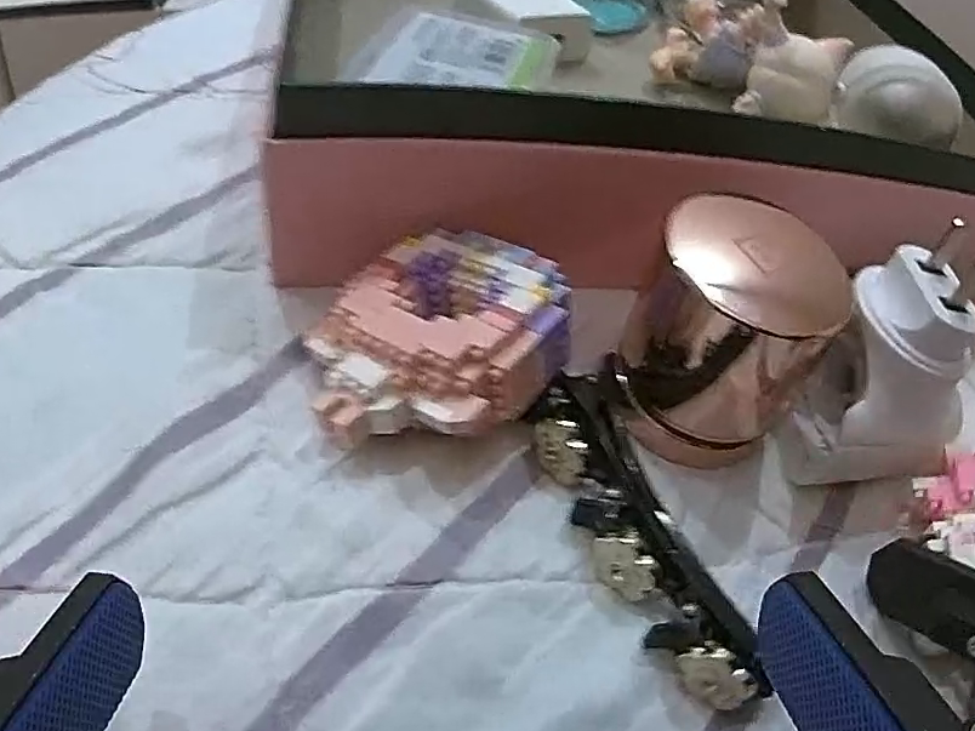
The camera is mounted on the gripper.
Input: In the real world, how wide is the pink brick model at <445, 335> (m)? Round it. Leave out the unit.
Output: 0.06
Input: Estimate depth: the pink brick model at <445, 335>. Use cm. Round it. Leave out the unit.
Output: 16
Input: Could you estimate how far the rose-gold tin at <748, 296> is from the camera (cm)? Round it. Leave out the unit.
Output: 14
